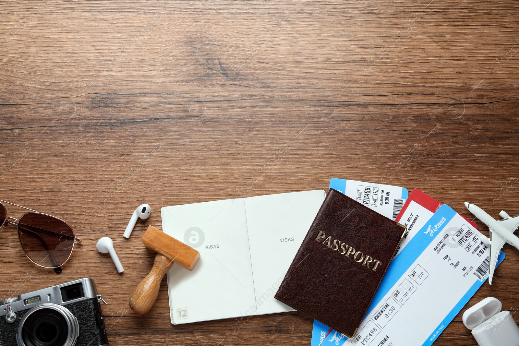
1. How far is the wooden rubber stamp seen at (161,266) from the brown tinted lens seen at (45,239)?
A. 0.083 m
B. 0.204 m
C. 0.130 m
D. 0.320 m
C.
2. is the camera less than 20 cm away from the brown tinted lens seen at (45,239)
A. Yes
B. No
B.
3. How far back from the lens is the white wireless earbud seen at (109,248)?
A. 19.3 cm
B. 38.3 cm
B.
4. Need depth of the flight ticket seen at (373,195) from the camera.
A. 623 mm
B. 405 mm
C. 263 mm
B.
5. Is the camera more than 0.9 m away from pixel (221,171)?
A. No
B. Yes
A.
